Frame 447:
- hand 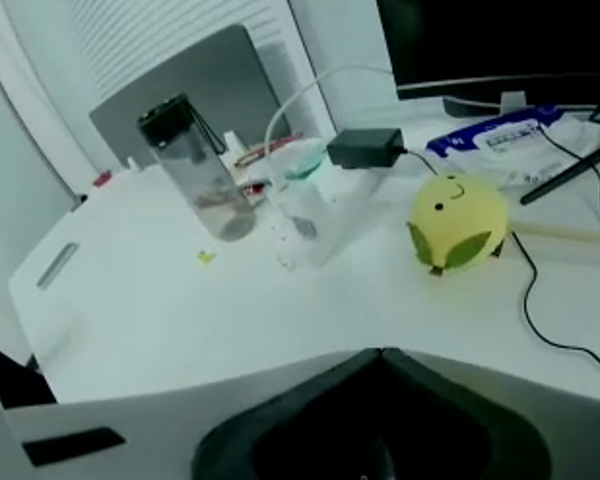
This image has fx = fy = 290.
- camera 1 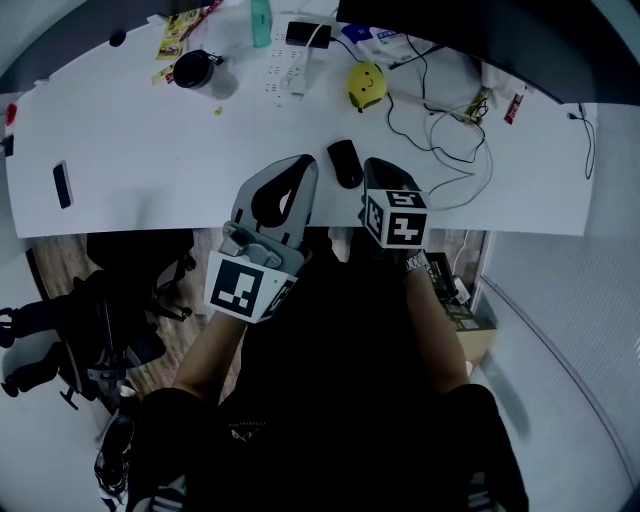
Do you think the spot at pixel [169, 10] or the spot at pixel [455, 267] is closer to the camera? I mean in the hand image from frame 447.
spot at pixel [455, 267]
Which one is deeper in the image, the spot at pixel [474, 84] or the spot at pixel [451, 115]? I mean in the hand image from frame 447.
spot at pixel [451, 115]
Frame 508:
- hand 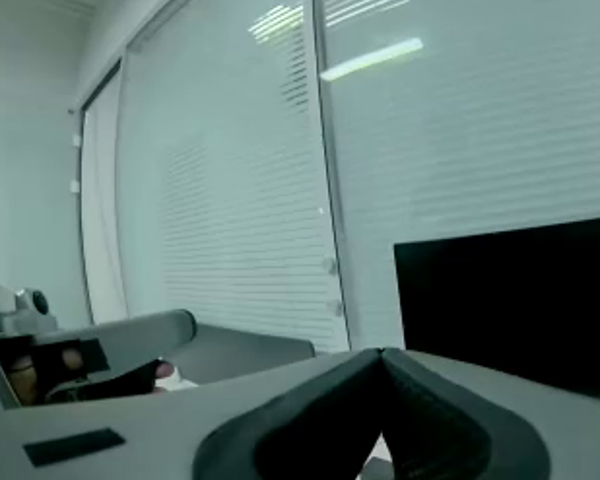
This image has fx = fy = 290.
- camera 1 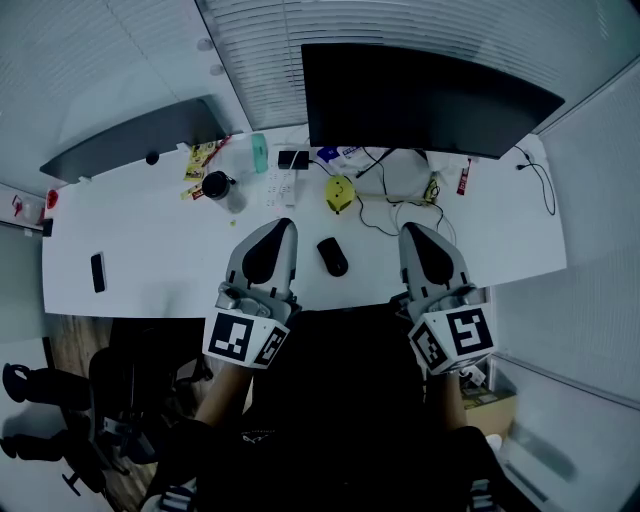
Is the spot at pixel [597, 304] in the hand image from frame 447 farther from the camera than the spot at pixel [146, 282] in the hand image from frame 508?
no
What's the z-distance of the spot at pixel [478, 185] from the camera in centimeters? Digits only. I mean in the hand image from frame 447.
21.1
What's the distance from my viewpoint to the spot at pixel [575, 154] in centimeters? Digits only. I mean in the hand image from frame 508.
34.2
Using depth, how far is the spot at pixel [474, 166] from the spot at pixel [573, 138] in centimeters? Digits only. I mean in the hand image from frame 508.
19.1
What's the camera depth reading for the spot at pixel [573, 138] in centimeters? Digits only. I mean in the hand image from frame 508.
34.0
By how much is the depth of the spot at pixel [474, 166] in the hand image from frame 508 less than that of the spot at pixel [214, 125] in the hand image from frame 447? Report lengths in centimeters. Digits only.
20.5
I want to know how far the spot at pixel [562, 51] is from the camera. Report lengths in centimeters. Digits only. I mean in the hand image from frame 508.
32.2
